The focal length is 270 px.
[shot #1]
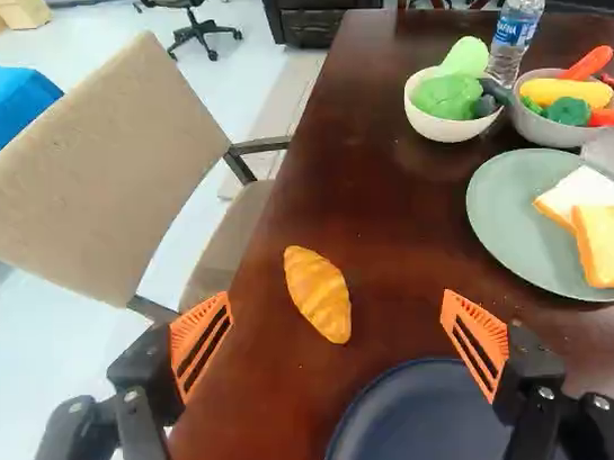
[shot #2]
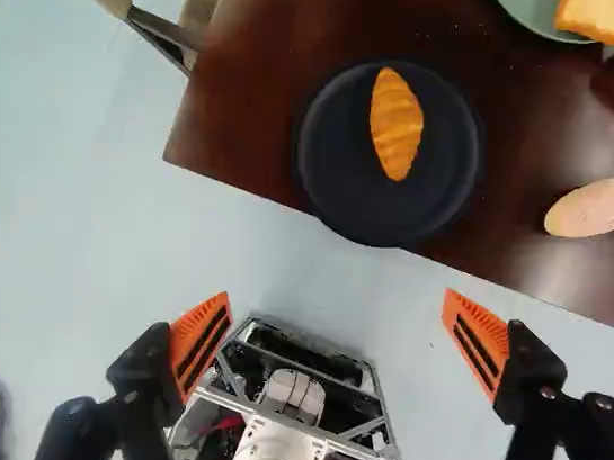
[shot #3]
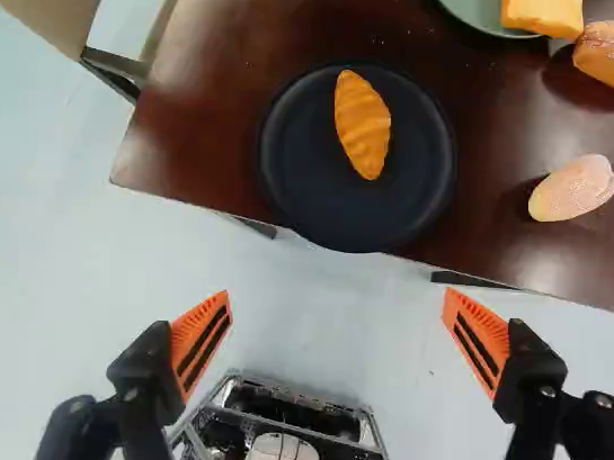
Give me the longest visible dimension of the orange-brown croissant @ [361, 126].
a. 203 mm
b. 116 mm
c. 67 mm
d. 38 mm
b
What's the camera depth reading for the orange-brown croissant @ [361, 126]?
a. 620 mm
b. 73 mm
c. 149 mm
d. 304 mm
d
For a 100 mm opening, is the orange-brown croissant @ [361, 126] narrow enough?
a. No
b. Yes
b
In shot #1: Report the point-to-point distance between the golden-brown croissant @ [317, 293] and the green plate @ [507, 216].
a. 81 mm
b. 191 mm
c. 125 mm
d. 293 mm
d
